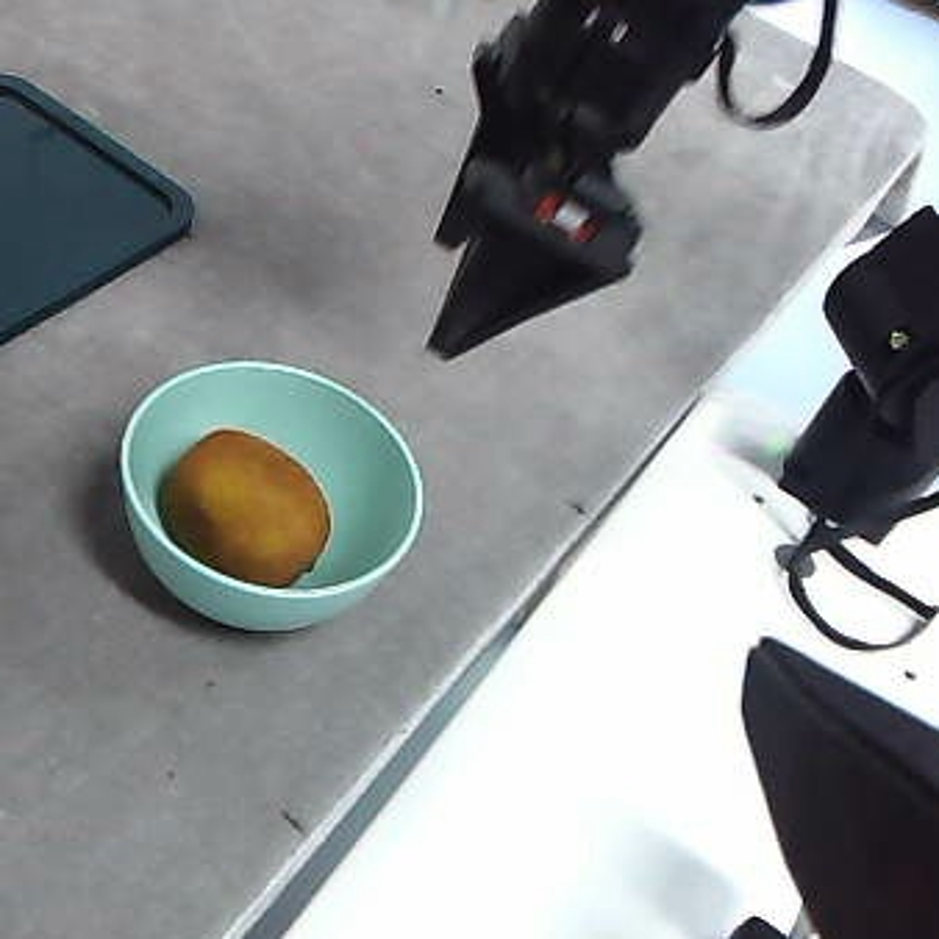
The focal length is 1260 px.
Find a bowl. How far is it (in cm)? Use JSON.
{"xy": [356, 456], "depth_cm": 53.4}
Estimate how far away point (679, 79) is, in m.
0.44
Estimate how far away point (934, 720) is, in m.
0.54
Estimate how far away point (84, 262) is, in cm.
63.2
